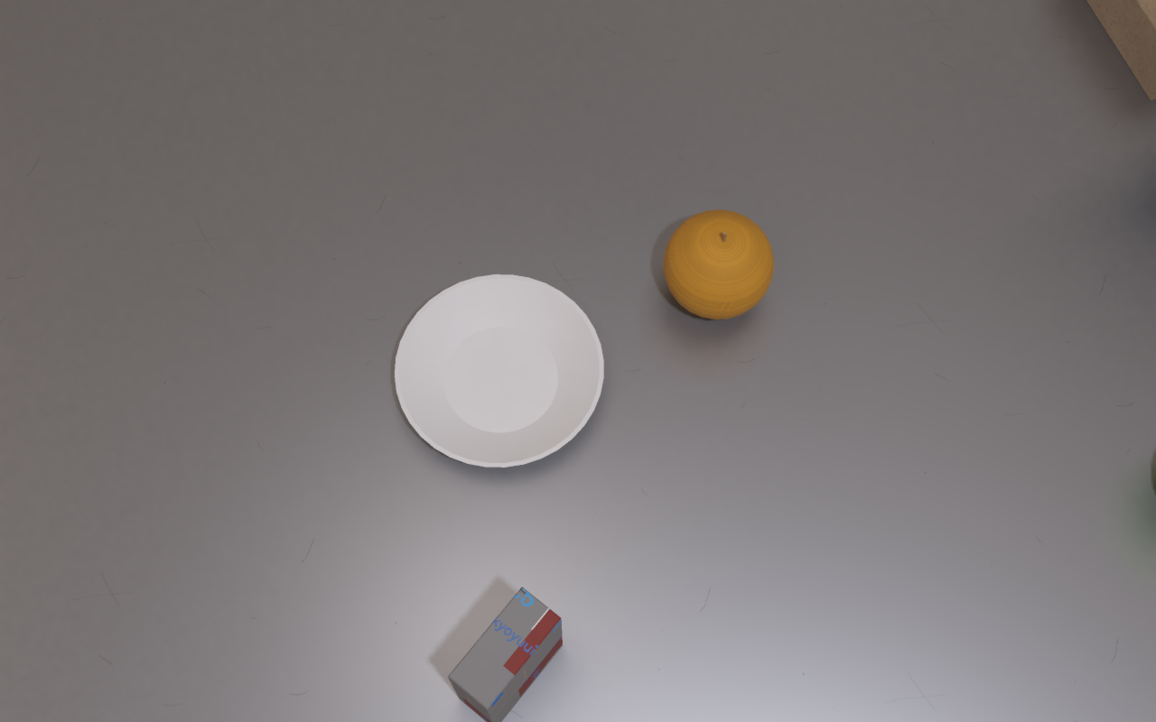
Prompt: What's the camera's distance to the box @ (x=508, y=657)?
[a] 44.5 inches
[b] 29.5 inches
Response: [b]

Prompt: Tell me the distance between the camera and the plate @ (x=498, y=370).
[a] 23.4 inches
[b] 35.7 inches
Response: [b]

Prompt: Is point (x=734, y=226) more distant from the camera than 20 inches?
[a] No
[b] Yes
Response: [b]

